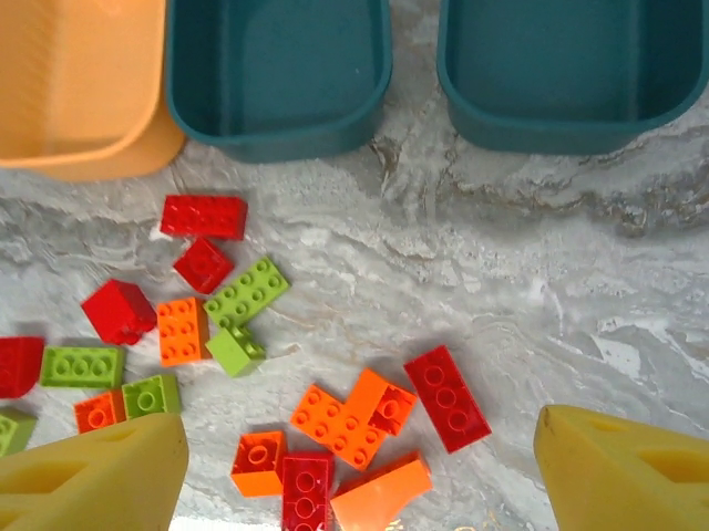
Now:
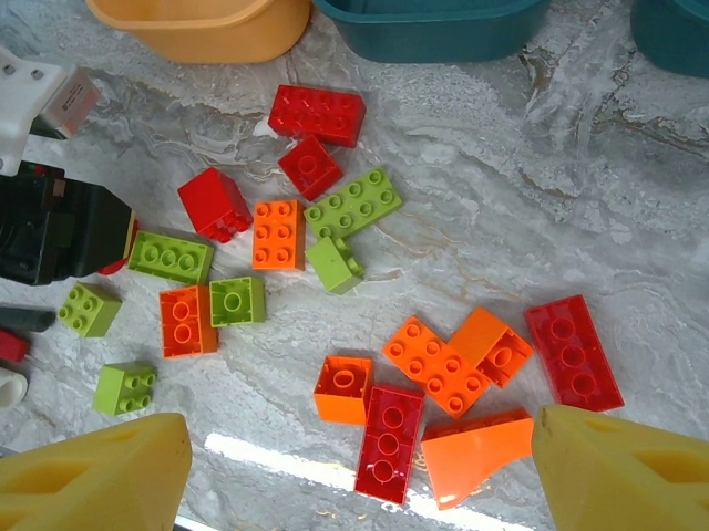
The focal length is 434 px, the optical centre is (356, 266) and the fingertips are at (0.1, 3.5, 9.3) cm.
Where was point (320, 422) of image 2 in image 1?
[244, 498]
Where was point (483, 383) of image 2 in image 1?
[379, 434]
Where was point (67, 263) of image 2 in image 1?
out of view
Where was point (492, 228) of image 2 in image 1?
[369, 295]
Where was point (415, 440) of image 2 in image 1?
[327, 499]
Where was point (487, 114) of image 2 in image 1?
[351, 197]
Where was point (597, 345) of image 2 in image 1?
[463, 385]
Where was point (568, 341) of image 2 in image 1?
[440, 385]
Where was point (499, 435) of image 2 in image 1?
[395, 480]
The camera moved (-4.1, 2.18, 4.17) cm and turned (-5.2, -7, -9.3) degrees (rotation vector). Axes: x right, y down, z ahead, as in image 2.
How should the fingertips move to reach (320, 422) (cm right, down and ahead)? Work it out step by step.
Same point in image 1: (244, 498)
Lens distortion: small
With the camera's turn undone = (244, 498) rotated by (5.2, 7, 9.3) degrees = (272, 429)
Parallax in x = 272 − 320 = -48 px
Pixels from centre = 272 − 356 = -84 px
Depth = (focal length × move right − pixels from centre × move ahead) ÷ parallax = (434 × (-4.1) − (-84) × 4.17) ÷ (-48) = (-1779.4 − (-350.28)) ÷ (-48) = -1429.12 ÷ (-48) = 29.8 cm
Right of the camera = (x − centre x) × depth ÷ focal length = (320 − 356) × 29.8 ÷ 434 = -2.5 cm
Down from the camera = (y − centre y) × depth ÷ focal length = (422 − 266) × 29.8 ÷ 434 = 10.7 cm
From the fingertips = (right, down, depth) − fingertips = (-2.5, 10.7, 29.8) − (0.1, 3.5, 9.3) = (-2.6, 7.2, 20.5) cm
Between the fingers? no
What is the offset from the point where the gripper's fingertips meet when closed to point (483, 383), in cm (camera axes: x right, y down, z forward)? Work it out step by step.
Same point in image 1: (379, 434)
Lens distortion: small
With the camera's turn undone = (379, 434) rotated by (5.2, 7, 9.3) degrees = (407, 397)
Parallax in x = 407 − 483 = -76 px
Pixels from centre = 407 − 356 = 51 px
Depth = (focal length × move right − pixels from centre × move ahead) ÷ parallax = (434 × (-4.1) − 51 × 4.17) ÷ (-76) = (-1779.4 − 212.67) ÷ (-76) = -1992.07 ÷ (-76) = 26.2 cm
Right of the camera = (x − centre x) × depth ÷ focal length = (483 − 356) × 26.2 ÷ 434 = 7.7 cm
Down from the camera = (y − centre y) × depth ÷ focal length = (383 − 266) × 26.2 ÷ 434 = 7.1 cm
From the fingertips = (right, down, depth) − fingertips = (7.7, 7.1, 26.2) − (0.1, 3.5, 9.3) = (7.6, 3.6, 16.9) cm
Between the fingers? no
